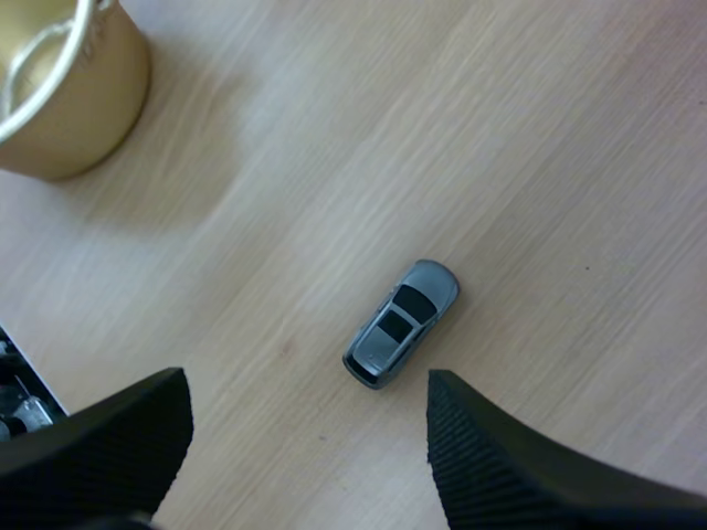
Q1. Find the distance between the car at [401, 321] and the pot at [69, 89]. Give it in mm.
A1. 213

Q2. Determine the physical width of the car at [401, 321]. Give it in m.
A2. 0.025

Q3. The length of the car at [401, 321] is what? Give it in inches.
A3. 2.6

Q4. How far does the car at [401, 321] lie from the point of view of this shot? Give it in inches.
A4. 7.7

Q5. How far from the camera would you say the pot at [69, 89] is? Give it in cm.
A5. 22.5

